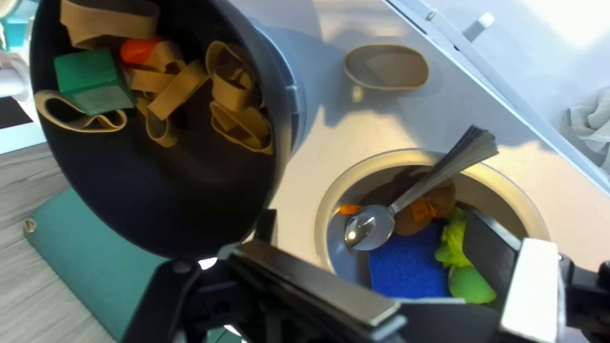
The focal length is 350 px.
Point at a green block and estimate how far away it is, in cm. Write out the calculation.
Location: (89, 75)
Opposite edges: (88, 51), (101, 113)
Size in pixels = √((101 - 88)² + (113 - 51)²) = 63 px
Actual size ≈ 3.8 cm
Depth = focal length · actual size / size in pixels = 350 · 3.8 / 63 = 21.1 cm
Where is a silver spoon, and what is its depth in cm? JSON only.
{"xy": [369, 229], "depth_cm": 28.1}
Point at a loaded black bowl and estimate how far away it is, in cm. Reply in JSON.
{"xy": [181, 196], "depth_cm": 25.7}
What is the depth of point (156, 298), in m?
0.09
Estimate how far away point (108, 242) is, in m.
1.18
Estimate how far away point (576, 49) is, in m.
0.54
